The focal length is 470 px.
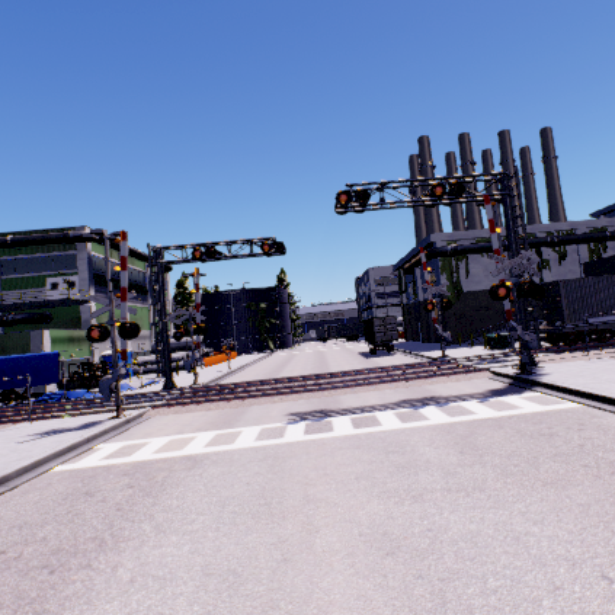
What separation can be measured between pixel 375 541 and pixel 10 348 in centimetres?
4000

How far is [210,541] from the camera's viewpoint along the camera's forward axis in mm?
7013

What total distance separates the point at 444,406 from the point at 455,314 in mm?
30229

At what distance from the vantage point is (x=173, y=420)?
18.8 meters

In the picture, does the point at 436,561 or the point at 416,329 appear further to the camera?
the point at 416,329

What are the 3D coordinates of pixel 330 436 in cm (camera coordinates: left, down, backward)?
(-69, 350, -1266)

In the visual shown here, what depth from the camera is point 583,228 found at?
43.0 meters

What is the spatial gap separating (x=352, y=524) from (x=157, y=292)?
25.6m

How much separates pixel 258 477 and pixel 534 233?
42.2m

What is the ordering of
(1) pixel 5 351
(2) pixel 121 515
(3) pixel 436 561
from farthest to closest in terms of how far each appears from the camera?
(1) pixel 5 351, (2) pixel 121 515, (3) pixel 436 561

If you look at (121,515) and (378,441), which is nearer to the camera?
(121,515)

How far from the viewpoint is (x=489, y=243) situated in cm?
4210

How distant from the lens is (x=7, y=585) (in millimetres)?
6583

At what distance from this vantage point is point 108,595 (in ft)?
19.4

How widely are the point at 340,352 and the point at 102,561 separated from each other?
5077 cm

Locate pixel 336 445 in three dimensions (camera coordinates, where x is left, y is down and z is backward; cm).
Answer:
(-78, 343, -1163)

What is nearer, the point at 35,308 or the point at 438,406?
the point at 438,406

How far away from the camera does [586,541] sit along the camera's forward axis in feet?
17.7

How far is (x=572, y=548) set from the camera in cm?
528

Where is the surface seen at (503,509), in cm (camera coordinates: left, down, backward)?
(-289, 296, -661)

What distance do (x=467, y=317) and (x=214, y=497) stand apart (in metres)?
38.6

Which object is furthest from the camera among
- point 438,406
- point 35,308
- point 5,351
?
point 35,308

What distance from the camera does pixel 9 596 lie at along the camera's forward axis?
6.25 meters
